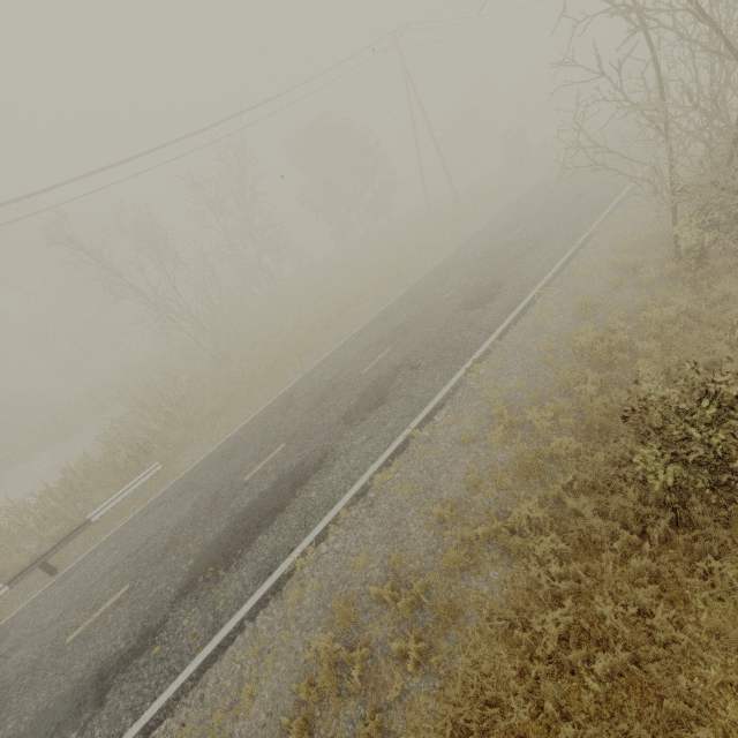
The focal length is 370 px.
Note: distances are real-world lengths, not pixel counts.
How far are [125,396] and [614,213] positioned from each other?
26.3 meters

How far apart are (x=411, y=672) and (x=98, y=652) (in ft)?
23.2

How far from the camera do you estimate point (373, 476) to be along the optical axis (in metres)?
8.73

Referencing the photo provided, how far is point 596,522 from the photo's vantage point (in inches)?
221

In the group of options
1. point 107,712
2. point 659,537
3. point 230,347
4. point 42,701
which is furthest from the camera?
point 230,347

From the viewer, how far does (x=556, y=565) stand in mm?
5402

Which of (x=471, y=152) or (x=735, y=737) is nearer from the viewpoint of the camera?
(x=735, y=737)

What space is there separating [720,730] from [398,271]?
19.5 metres

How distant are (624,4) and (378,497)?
10269mm

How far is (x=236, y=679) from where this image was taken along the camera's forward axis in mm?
6340

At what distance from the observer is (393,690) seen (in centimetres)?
493

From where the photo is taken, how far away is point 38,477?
2206 centimetres

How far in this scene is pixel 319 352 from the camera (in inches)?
680

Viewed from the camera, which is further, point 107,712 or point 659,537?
point 107,712

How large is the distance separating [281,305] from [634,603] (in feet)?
86.8

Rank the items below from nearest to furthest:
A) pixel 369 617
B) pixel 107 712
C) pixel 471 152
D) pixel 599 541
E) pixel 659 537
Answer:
pixel 659 537 → pixel 599 541 → pixel 369 617 → pixel 107 712 → pixel 471 152

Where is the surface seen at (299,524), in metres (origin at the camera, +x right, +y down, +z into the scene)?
(-1.60, 3.55, 8.44)

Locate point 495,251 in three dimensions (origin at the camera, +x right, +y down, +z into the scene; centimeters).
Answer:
(576, -534, 1684)

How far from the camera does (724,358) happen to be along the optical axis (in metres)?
6.98

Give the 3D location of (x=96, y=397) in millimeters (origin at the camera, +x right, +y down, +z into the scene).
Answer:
(-20555, 2129, 27812)

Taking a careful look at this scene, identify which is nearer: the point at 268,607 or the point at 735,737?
the point at 735,737

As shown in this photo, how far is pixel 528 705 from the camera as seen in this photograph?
14.3 feet

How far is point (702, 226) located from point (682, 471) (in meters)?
7.10
